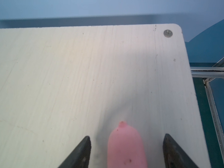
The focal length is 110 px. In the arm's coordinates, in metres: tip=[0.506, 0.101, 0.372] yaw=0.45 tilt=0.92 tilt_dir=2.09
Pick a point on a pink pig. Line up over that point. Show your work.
Pink pig: at (127, 150)
Going straight down, the gripper lands at: (123, 140)
Offset right in the picture ~ 0.005 m
Offset up in the picture ~ -0.006 m
Picture right, in the arm's axes = (cos(yaw), sin(yaw)) = (cos(0.45), sin(0.45)) = (0.900, 0.435)
Picture up, in the arm's axes = (-sin(yaw), cos(yaw)) = (-0.435, 0.900)
Move = offset right * picture right + offset up * picture up = 0.005 * (0.900, 0.435) + (-0.006) * (-0.435, 0.900) = (0.007, -0.003) m
Target = tip + move = (0.506, 0.101) + (0.007, -0.003) = (0.513, 0.098) m
Length of the move = sqrt(0.007**2 + (-0.003)**2) = 0.008 m
Lined up to begin with (within 0.02 m)? 0.008 < 0.02, so yes
